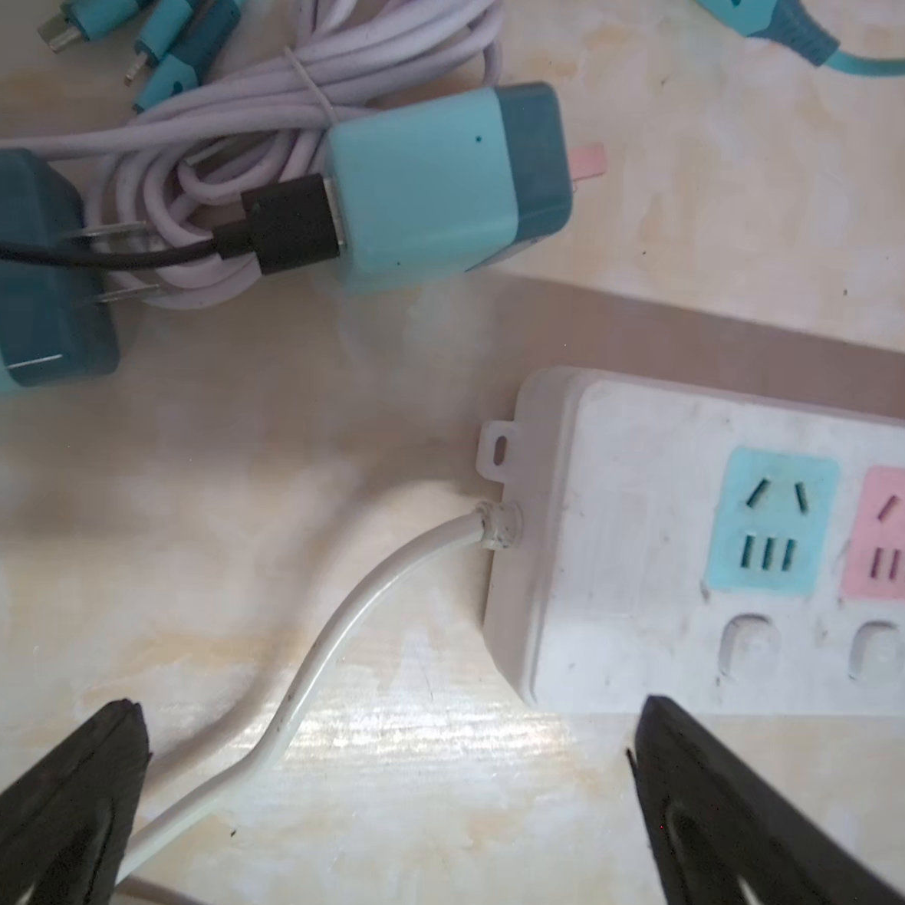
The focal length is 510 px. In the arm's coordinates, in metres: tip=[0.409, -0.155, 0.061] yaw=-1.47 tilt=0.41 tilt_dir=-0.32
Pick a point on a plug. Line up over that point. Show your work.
Plug: at (179, 74)
Where the gripper would land: (350, 625)
Error right in the image: about -0.038 m
Error up in the image: about 0.125 m
Image right, in the arm's axes = (cos(yaw), sin(yaw)) = (cos(-1.47), sin(-1.47)) = (0.101, -0.995)
Image up, in the arm's axes = (-sin(yaw), cos(yaw)) = (0.995, 0.101)
Move = error right * image right + error up * image up = -0.038 * (0.101, -0.995) + 0.125 * (0.995, 0.101) = (0.121, 0.050) m
New position = tip + move = (0.409, -0.155) + (0.121, 0.050) = (0.530, -0.105) m
Length of the move = sqrt(0.121^2 + 0.050^2) = 0.131 m
Lined up already (within 0.02 m)? 0.131 >= 0.02, so no
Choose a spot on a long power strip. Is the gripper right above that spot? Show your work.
Long power strip: at (762, 557)
Where the gripper would land: (350, 625)
Error right in the image: about 0.102 m
Error up in the image: about 0.020 m
Image right, in the arm's axes = (cos(yaw), sin(yaw)) = (cos(-1.47), sin(-1.47)) = (0.101, -0.995)
Image up, in the arm's axes = (-sin(yaw), cos(yaw)) = (0.995, 0.101)
Move = error right * image right + error up * image up = 0.102 * (0.101, -0.995) + 0.020 * (0.995, 0.101) = (0.030, -0.099) m
New position = tip + move = (0.409, -0.155) + (0.030, -0.099) = (0.439, -0.254) m
Length of the move = sqrt(0.030^2 + (-0.099)^2) = 0.103 m
Lined up (within 0.02 m)? 0.103 >= 0.02, so no
